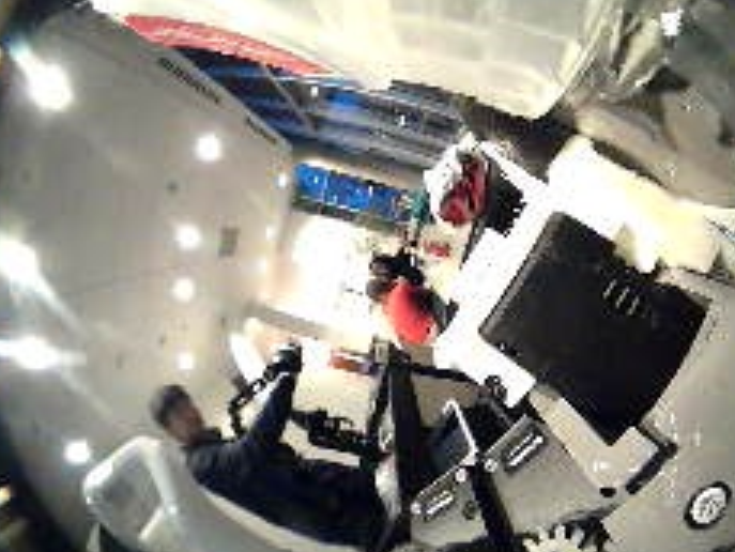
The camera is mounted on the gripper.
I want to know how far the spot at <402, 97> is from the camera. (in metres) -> 2.930 m.
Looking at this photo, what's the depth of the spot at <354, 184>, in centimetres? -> 634.0 cm.
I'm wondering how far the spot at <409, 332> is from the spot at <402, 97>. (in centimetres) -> 316.7 cm.
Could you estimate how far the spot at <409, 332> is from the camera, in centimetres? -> 186.5 cm.
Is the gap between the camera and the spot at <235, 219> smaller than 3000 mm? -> No.
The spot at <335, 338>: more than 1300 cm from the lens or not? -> No.
